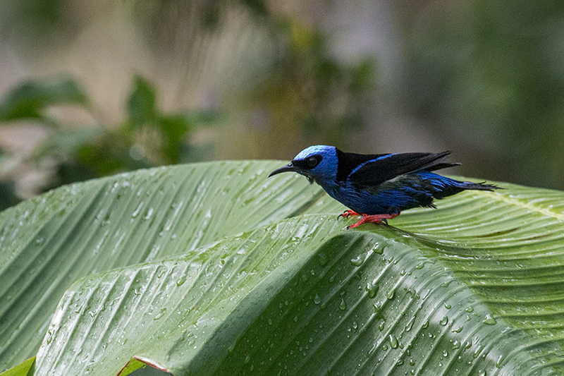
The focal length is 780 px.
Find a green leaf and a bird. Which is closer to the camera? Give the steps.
Green leaf: pixel (142, 103), depth ≈ 74.7 cm
Bird: pixel (378, 180), depth ≈ 38.1 cm
Compare the depths: 38.1 < 74.7
Answer: bird
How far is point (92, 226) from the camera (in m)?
0.49
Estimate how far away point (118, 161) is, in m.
0.74
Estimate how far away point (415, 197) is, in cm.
38.3
